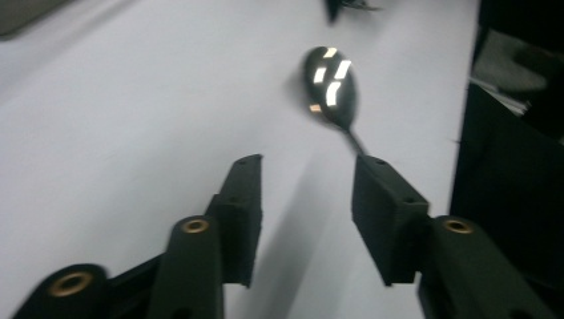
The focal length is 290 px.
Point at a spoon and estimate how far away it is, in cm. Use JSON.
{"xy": [327, 75], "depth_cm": 16.5}
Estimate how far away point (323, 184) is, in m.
0.15
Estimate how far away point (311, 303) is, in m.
0.12
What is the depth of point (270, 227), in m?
0.13
